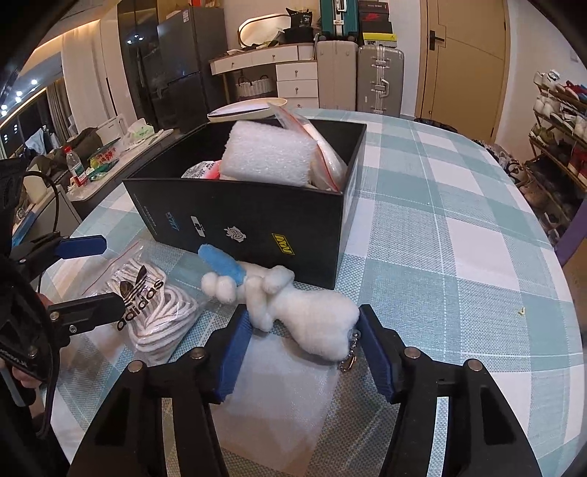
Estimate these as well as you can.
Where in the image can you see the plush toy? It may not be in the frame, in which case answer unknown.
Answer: (308, 319)
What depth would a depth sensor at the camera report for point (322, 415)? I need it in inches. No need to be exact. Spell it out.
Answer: Four inches
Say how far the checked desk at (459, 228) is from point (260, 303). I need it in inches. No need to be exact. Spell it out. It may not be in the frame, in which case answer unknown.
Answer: Eight inches
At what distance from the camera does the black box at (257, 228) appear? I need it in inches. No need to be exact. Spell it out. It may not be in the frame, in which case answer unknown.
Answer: Five inches
